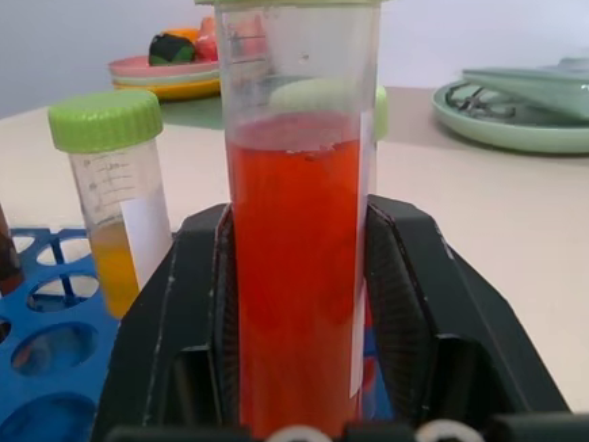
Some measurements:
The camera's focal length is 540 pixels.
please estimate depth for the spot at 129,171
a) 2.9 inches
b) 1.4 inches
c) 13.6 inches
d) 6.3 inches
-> d
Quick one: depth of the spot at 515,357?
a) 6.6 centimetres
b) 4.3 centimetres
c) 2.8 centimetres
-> a
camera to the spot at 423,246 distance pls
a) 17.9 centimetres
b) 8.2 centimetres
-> b
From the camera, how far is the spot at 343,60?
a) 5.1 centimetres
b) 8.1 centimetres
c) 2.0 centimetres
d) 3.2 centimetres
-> b
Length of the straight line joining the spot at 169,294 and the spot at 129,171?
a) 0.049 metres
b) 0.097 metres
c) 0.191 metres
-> b
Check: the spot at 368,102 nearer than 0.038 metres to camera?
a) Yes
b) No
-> b
